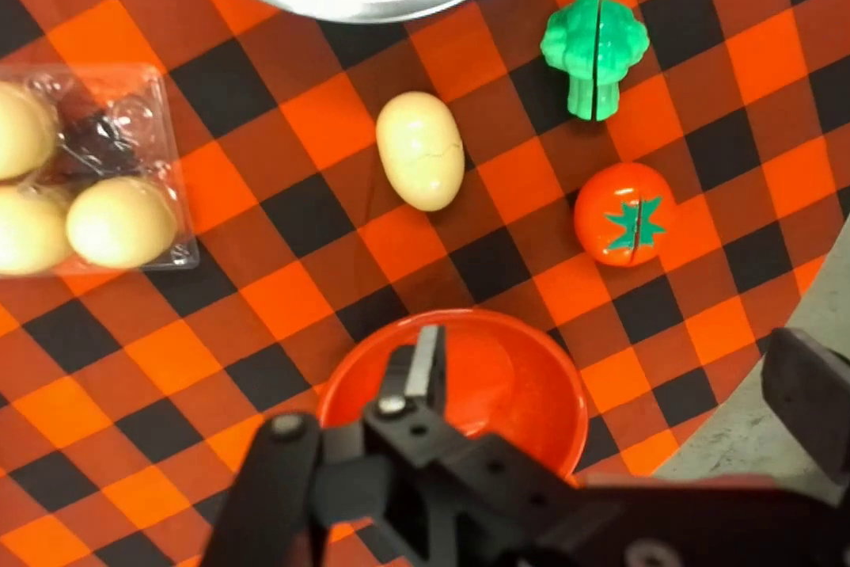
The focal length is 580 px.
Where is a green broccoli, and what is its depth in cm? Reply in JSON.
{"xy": [597, 37], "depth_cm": 27.9}
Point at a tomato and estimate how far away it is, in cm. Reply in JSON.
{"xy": [624, 207], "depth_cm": 32.2}
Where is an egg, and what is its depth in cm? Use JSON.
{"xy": [420, 148], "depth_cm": 29.1}
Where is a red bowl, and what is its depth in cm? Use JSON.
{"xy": [515, 397], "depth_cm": 40.1}
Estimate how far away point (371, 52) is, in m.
0.314
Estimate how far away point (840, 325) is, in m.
1.413
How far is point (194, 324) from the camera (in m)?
0.356
